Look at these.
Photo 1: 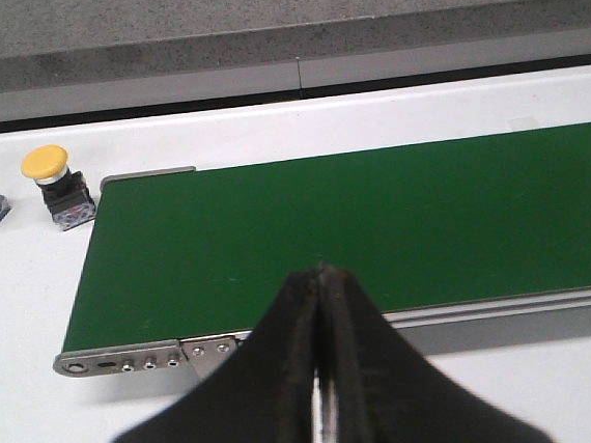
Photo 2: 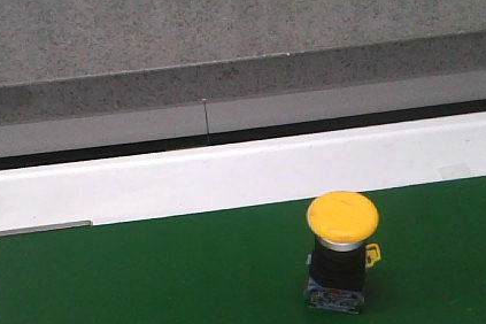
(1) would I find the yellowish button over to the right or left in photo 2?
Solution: right
